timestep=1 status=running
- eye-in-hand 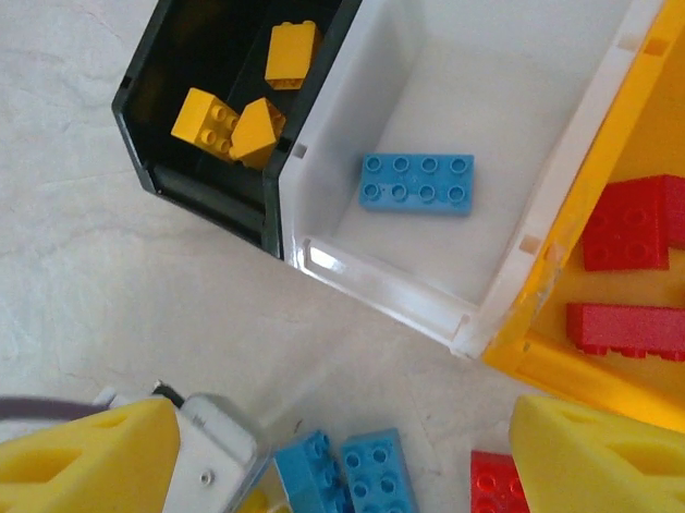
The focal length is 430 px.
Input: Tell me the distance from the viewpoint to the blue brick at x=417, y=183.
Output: approx. 244mm
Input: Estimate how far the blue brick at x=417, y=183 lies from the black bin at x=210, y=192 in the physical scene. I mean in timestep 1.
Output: approx. 125mm
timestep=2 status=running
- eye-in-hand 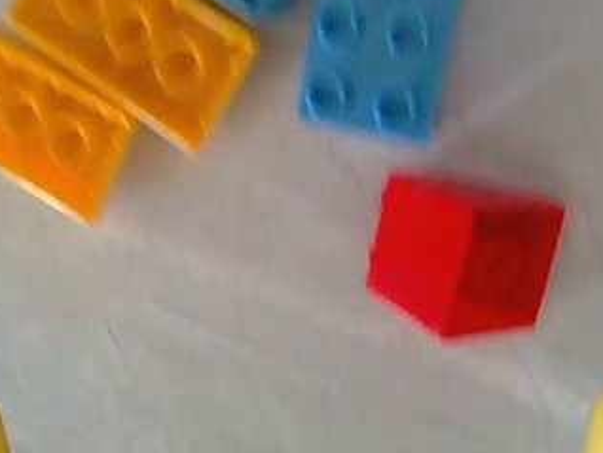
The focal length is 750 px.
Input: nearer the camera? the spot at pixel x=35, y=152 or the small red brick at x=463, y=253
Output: the small red brick at x=463, y=253
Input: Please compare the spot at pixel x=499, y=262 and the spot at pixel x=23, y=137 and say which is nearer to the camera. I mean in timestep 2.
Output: the spot at pixel x=499, y=262
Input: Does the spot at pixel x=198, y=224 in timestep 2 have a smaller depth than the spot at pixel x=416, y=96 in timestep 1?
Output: yes
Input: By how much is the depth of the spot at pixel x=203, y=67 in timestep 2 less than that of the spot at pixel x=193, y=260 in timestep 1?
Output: 133mm
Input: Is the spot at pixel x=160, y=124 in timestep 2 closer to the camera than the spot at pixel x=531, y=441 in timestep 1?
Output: no
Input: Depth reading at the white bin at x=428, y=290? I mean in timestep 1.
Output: approx. 222mm
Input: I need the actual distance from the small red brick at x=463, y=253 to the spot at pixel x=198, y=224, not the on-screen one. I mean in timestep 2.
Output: approx. 82mm
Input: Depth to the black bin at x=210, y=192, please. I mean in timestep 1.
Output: approx. 262mm
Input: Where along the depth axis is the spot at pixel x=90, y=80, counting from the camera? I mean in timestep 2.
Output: approx. 186mm
